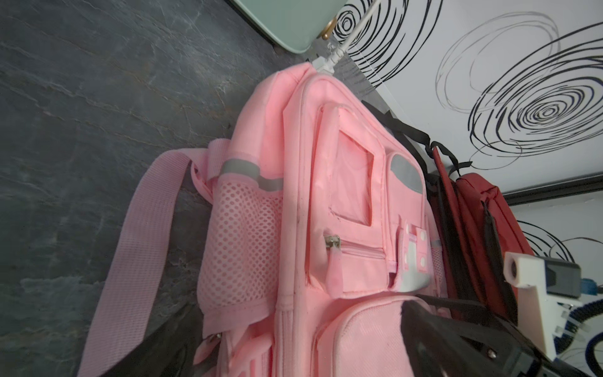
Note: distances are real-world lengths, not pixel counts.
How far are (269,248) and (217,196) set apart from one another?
4.4 centimetres

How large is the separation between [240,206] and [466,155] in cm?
72.9

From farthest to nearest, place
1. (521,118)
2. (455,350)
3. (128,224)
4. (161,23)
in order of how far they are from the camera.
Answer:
(521,118) > (161,23) > (128,224) > (455,350)

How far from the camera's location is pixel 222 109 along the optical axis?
19.3 centimetres

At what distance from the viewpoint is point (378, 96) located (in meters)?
0.451

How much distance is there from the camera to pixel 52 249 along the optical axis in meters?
0.107

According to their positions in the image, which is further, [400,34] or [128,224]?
[400,34]

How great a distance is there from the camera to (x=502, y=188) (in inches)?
27.79

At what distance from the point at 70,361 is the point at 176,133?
13.4cm

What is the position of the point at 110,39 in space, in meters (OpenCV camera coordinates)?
(-0.134, -0.100, 0.148)

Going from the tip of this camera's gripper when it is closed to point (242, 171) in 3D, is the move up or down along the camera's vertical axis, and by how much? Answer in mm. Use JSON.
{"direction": "up", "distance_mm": 61}

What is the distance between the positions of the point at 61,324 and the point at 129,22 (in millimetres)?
190

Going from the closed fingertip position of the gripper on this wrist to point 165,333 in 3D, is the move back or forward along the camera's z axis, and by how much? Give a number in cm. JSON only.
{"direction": "back", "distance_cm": 2.2}

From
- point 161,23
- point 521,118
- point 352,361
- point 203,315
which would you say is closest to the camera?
point 203,315

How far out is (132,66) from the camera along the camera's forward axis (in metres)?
0.153

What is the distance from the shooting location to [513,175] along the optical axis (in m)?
0.654

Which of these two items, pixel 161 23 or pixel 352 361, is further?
pixel 161 23

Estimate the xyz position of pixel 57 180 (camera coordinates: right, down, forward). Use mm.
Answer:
(-132, -5, 114)

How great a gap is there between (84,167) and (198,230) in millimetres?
72

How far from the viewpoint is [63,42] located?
0.430 feet

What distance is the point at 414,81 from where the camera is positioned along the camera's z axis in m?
0.473

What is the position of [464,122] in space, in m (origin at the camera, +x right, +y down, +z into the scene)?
(0.420, -0.162, 0.535)

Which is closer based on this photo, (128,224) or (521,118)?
(128,224)

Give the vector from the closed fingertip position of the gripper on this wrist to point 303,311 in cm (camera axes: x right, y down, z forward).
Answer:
(0.2, 2.1, 3.6)

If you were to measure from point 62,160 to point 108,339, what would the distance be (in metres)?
0.096

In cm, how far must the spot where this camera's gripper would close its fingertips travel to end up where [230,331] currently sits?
4.3

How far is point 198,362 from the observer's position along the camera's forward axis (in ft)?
0.418
